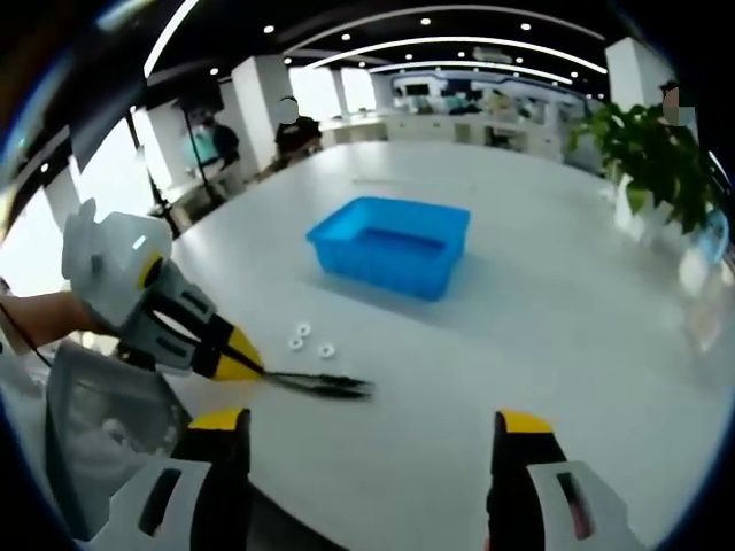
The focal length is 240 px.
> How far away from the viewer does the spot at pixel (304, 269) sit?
12.6in.
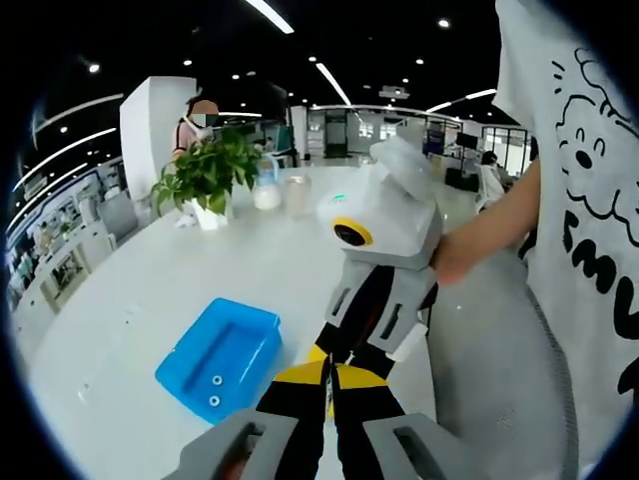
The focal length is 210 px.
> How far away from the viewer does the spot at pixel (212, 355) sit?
10.1in.
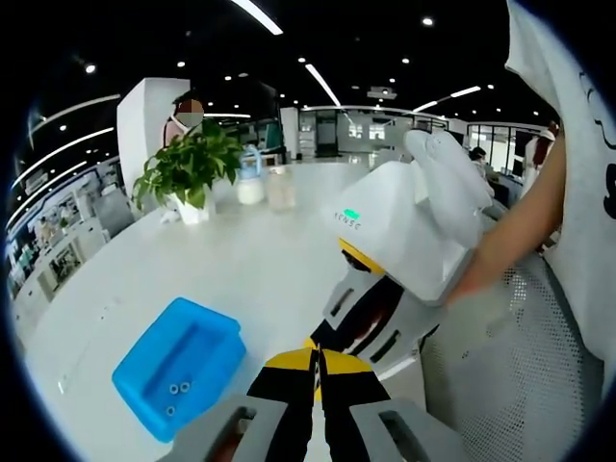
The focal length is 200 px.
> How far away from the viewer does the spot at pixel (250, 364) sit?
8.3in.
